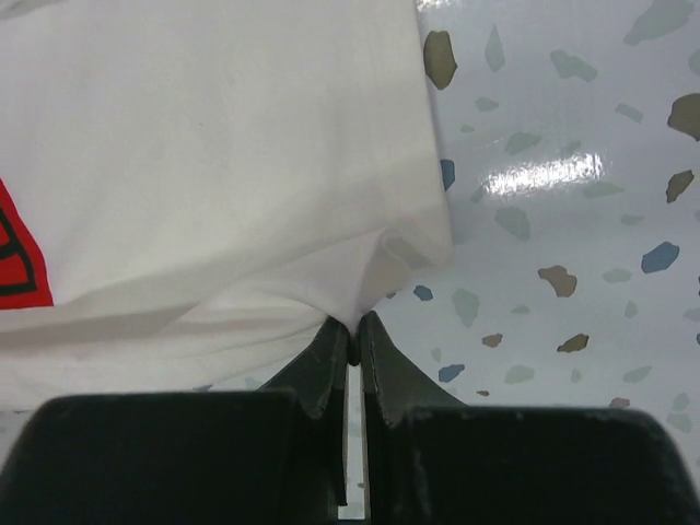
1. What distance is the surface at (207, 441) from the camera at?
0.032 m
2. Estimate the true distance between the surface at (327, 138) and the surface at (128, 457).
0.168 m
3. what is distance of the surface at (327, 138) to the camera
0.183 m
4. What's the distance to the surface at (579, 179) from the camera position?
0.174 m
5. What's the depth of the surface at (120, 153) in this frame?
0.202 m
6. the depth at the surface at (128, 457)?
0.031 m
